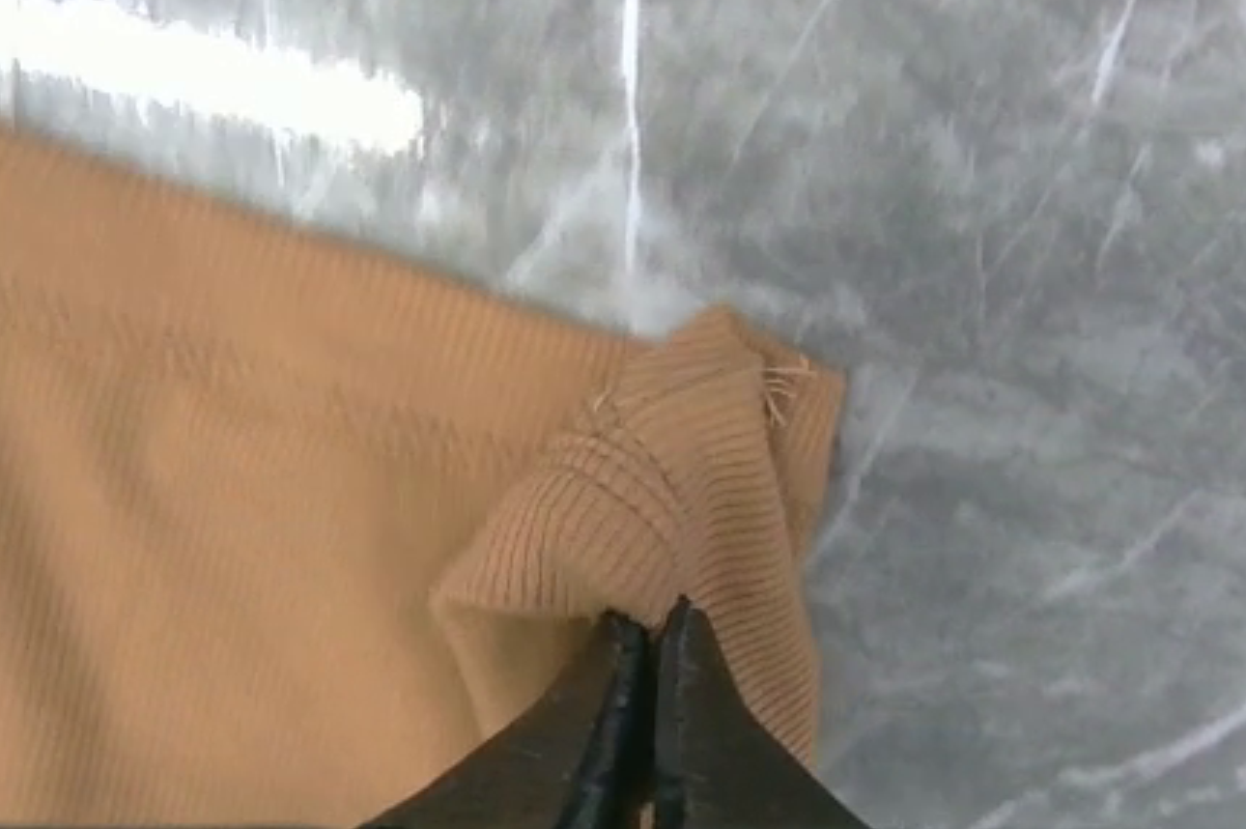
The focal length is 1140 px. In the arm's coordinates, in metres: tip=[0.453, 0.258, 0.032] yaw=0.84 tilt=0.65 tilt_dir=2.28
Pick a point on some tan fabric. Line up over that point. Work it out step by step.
Tan fabric: at (166, 505)
Where the gripper would land: (648, 596)
Error right in the picture ≈ -0.066 m
Error up in the picture ≈ 0.015 m
Picture right, in the arm's axes = (cos(yaw), sin(yaw)) = (cos(0.84), sin(0.84)) = (0.667, 0.745)
Picture up, in the arm's axes = (-sin(yaw), cos(yaw)) = (-0.745, 0.667)
Move = error right × picture right + error up × picture up = -0.066 × (0.667, 0.745) + 0.015 × (-0.745, 0.667) = (-0.055, -0.039) m
Goal = tip + move = (0.453, 0.258) + (-0.055, -0.039) = (0.398, 0.219) m
Length of the move = √((-0.055)² + (-0.039)²) = 0.067 m
Lined up before the move (within 0.02 m)? 0.067 ≥ 0.02, so no
